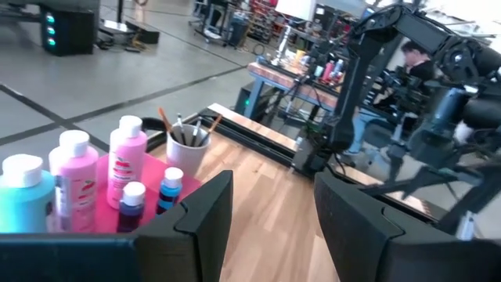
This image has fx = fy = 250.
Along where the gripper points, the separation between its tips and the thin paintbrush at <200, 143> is 0.38 m.
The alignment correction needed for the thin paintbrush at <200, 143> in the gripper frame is 0.11 m to the left and 0.12 m down.
